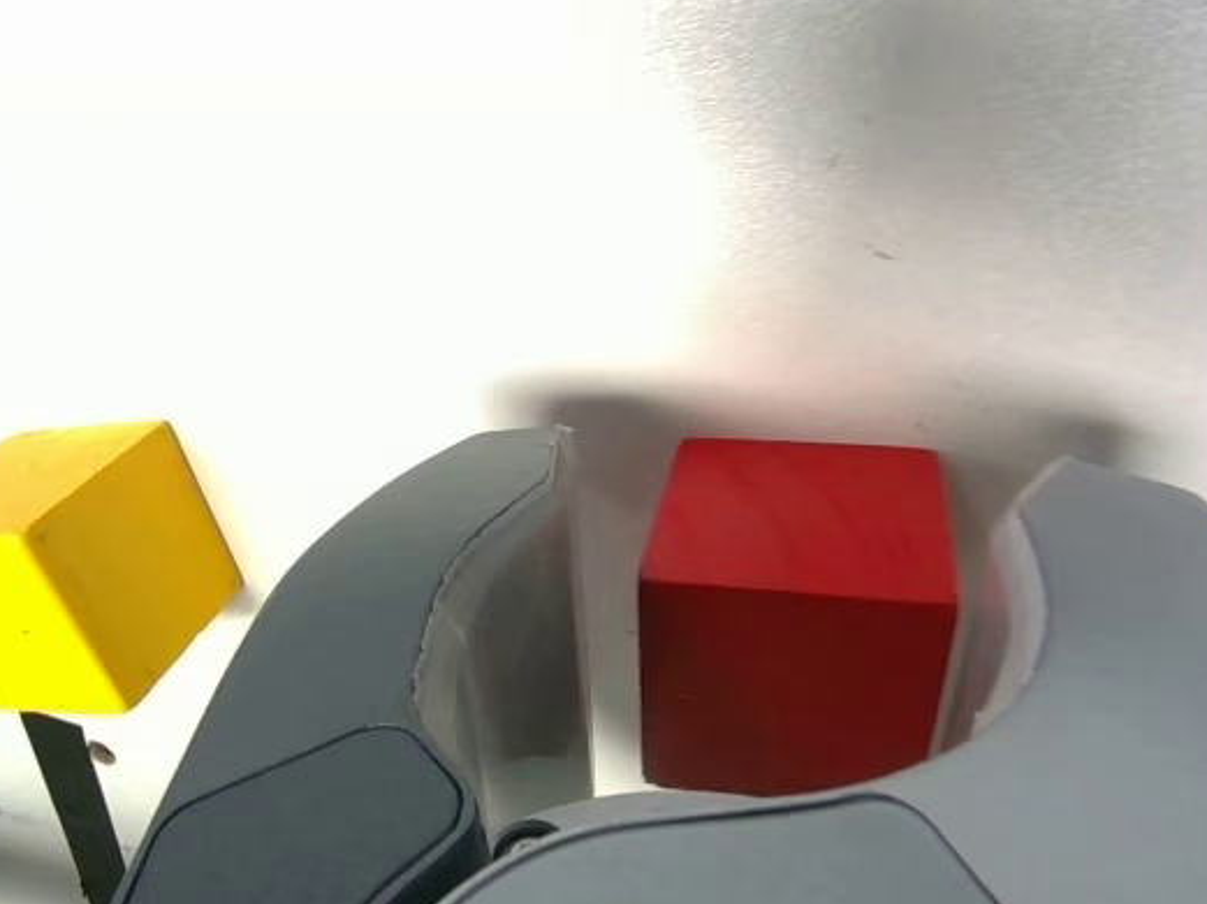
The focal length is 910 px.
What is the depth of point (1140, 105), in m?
0.108
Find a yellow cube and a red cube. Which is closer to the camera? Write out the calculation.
Yellow cube: at (66, 564), depth ≈ 15.3 cm
Red cube: at (795, 576), depth ≈ 11.4 cm
Depths: 11.4 < 15.3
Closer to the camera: red cube
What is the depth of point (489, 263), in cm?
14.0
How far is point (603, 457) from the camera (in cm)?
15.5
